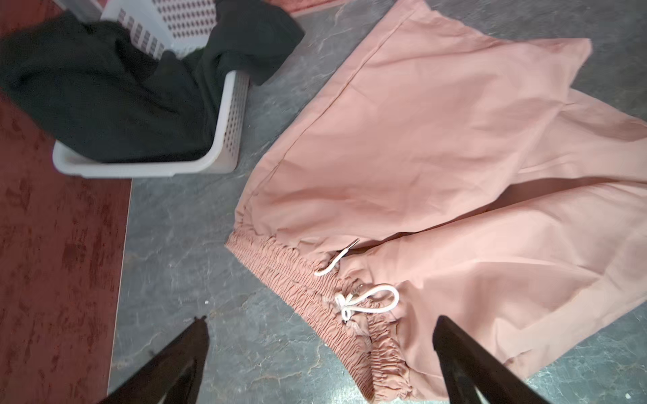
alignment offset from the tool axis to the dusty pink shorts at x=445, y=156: Right by 0.171 m, up by 0.001 m.
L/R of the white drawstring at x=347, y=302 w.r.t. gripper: Right.
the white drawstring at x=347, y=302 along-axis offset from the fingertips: 0.141 m.
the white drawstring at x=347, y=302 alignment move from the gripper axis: Right by 0.036 m, down by 0.148 m.
